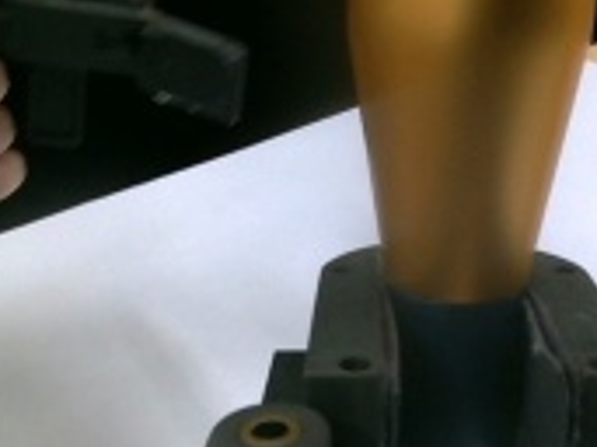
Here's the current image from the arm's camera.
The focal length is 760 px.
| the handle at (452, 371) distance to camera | 81 mm |
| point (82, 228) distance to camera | 493 mm |
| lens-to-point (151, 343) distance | 362 mm |
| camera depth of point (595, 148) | 434 mm |
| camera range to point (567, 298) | 80 mm |
